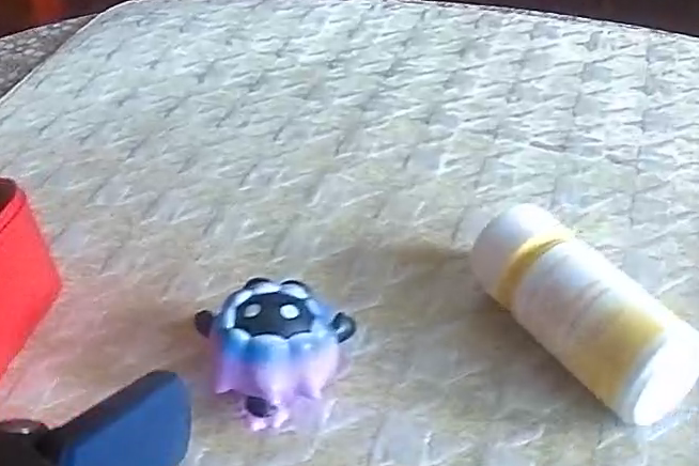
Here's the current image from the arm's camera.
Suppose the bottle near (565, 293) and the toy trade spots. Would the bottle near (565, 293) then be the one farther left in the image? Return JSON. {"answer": "yes"}
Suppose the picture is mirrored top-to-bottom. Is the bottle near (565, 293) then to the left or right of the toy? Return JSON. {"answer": "right"}
